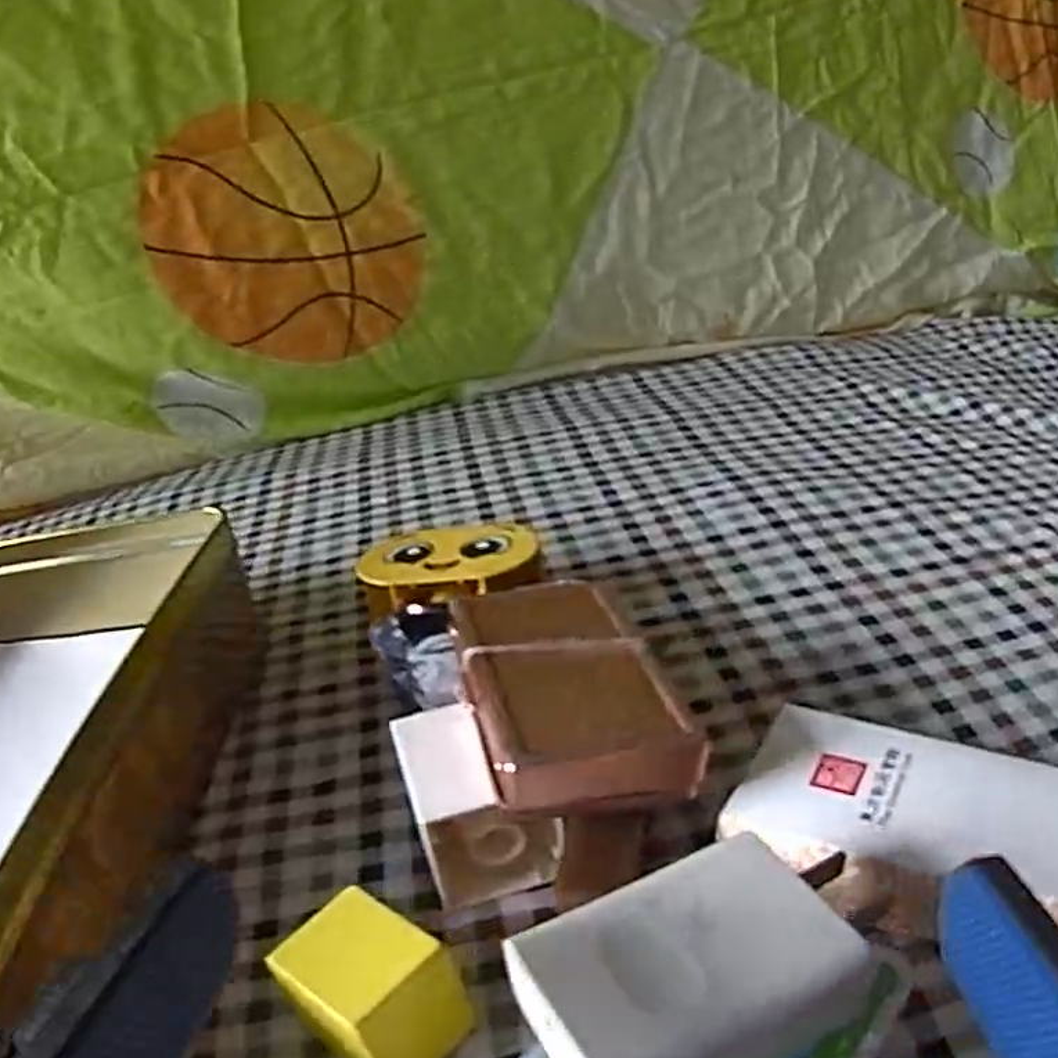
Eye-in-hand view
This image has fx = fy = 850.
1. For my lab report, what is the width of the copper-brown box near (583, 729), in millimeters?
41 mm.
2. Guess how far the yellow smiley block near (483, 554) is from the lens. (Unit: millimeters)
272 mm.
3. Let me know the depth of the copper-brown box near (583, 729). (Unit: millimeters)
170 mm.
